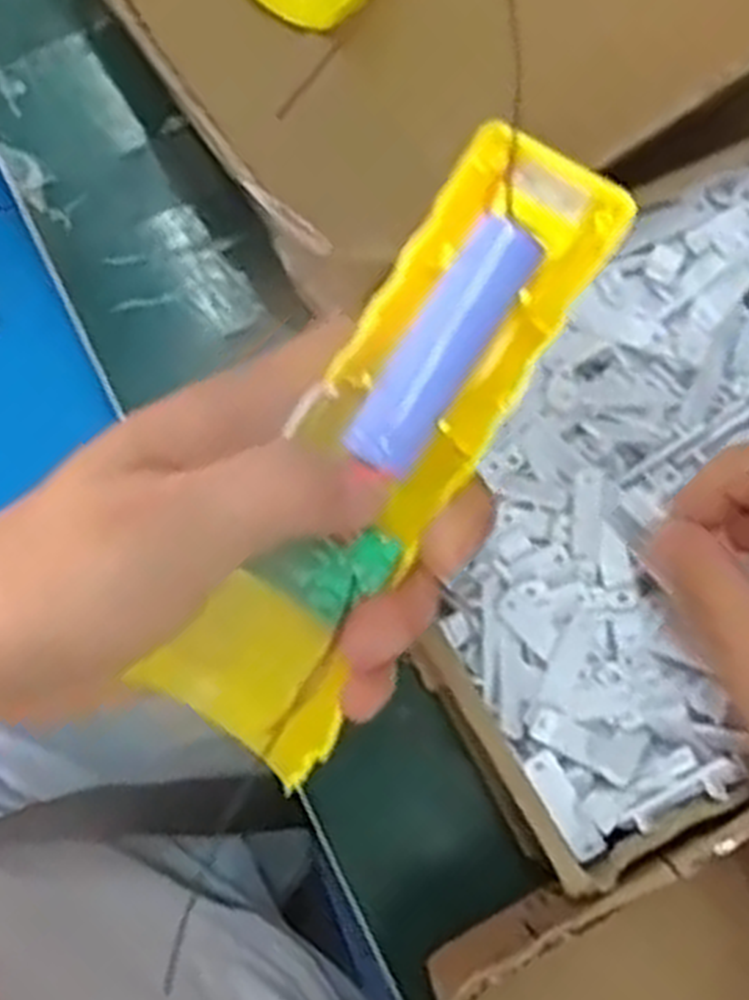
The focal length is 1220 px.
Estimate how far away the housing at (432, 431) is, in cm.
29.6
